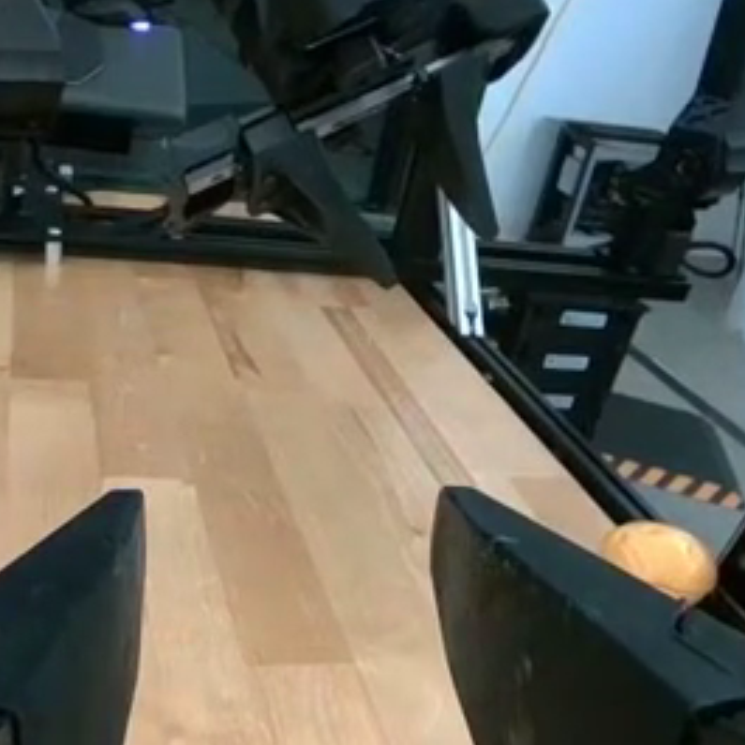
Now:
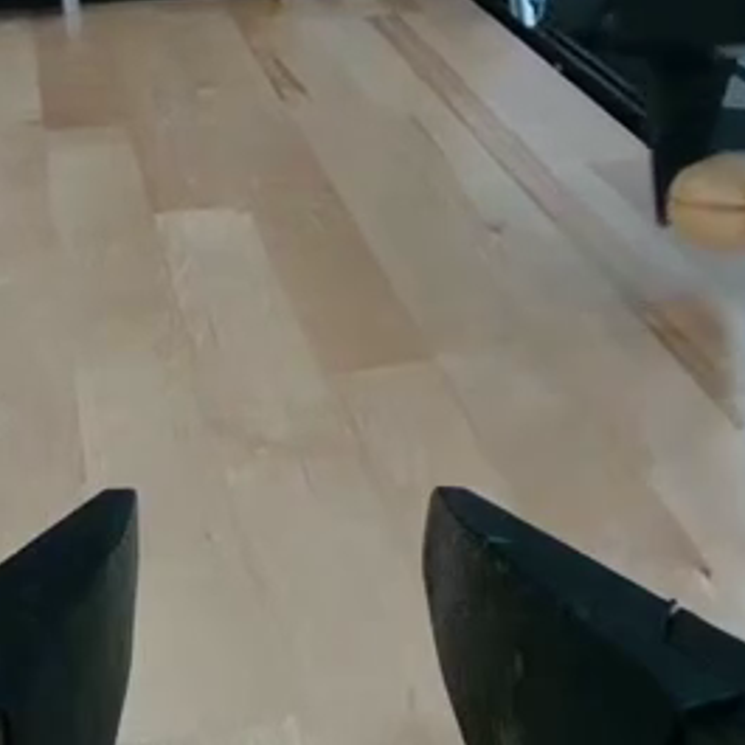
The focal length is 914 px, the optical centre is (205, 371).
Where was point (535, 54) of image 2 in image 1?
[468, 362]
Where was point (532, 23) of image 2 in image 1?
[467, 333]
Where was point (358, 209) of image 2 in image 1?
[294, 496]
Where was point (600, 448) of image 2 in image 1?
out of view
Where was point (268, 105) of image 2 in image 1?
[222, 379]
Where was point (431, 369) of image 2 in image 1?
[348, 672]
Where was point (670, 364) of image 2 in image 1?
hidden
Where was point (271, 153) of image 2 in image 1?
[219, 428]
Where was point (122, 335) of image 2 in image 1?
hidden
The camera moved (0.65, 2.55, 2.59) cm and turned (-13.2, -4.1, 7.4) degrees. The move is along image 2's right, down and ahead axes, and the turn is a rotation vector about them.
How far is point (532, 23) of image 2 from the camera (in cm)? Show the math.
Match in image 1: (467, 333)
Lens distortion: small
With the camera's turn undone = (467, 333) rotated by (13.2, 4.1, -7.4) degrees = (530, 72)
Shift in y = 72 - 23 = 49 px
Pixels from centre = 72 - 371 = -299 px
Depth = (focal length · move down - pixels from centre · move ahead) / shift = (914 · 2.55 - (-299) · 2.59) / 49 = (2330.7 - (-774.41)) / 49 = 3105.11 / 49 = 63.4 cm
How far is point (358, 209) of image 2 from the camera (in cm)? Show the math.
Match in image 1: (294, 496)
Lens distortion: small
With the camera's turn undone = (294, 496) rotated by (13.2, 4.1, -7.4) degrees = (362, 268)
Shift in y = 268 - 209 = 59 px
Pixels from centre = 268 - 371 = -103 px
Depth = (focal length · move down - pixels from centre · move ahead) / shift = (914 · 2.55 - (-103) · 2.59) / 59 = (2330.7 - (-266.77)) / 59 = 2597.47 / 59 = 44.0 cm
